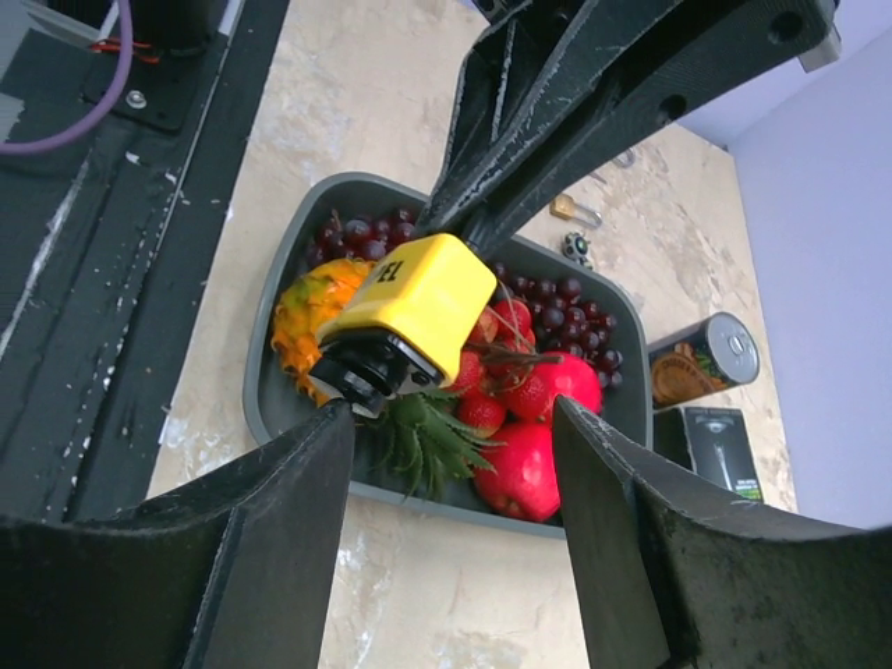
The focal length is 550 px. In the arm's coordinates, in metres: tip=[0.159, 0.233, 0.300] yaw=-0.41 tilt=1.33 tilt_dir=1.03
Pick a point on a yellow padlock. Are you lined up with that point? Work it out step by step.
Yellow padlock: pixel (420, 298)
Where the gripper would land if it went straight down: (258, 515)
Error right in the image ≈ -0.019 m, ignoring height (the point only appears right of the landing spot because of the viewpoint)
Error up in the image ≈ 0.020 m
Image right, in the arm's axes = (cos(yaw), sin(yaw)) = (cos(-0.41), sin(-0.41)) = (0.917, -0.399)
Image up, in the arm's axes = (-sin(yaw), cos(yaw)) = (0.399, 0.917)
Move = error right × image right + error up × image up = -0.019 × (0.917, -0.399) + 0.020 × (0.399, 0.917) = (-0.009, 0.026) m
Target = tip + move = (0.159, 0.233) + (-0.009, 0.026) = (0.150, 0.259) m
Distance to move = √((-0.009)² + 0.026²) = 0.028 m
Lined up (within 0.02 m)? 0.028 ≥ 0.02, so no
